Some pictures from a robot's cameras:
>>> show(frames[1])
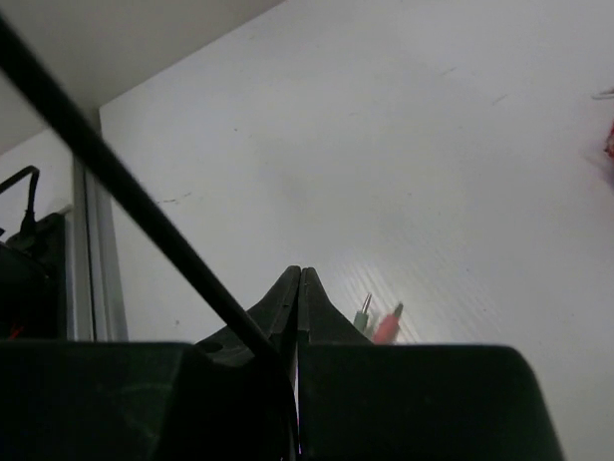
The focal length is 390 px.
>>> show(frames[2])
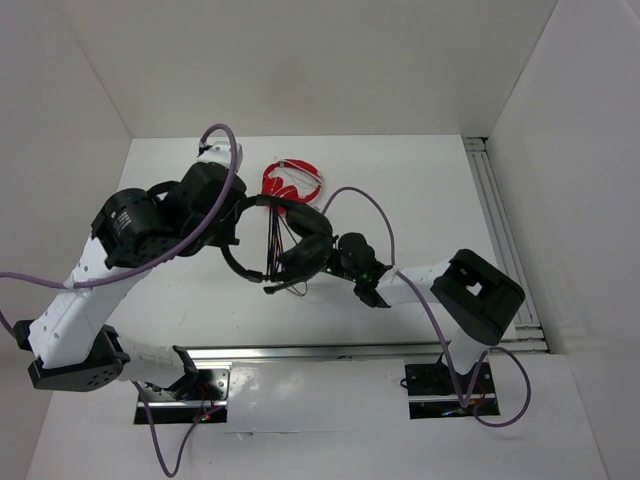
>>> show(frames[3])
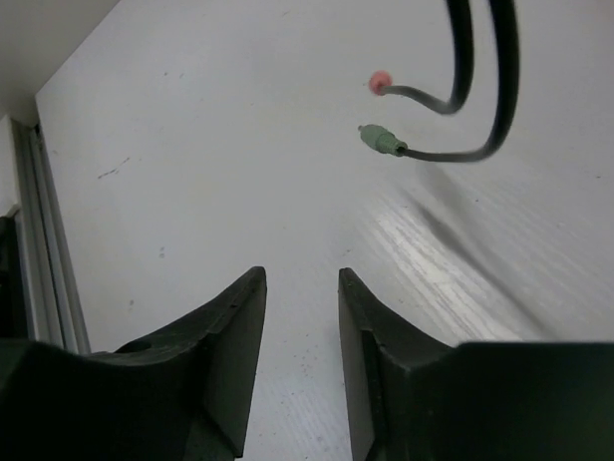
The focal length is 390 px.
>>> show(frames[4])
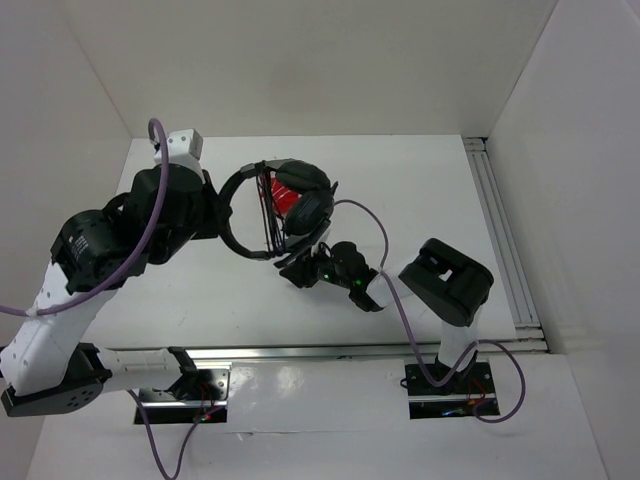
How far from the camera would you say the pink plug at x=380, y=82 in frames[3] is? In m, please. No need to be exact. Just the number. 0.24
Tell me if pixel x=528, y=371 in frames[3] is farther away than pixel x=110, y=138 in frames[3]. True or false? False
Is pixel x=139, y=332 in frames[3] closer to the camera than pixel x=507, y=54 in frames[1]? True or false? True
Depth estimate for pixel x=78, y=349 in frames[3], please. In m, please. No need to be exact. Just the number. 0.29
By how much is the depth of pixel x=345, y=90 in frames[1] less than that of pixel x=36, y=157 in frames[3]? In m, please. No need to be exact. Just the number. 0.07
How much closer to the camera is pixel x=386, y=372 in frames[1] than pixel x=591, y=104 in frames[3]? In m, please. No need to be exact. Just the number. 0.14
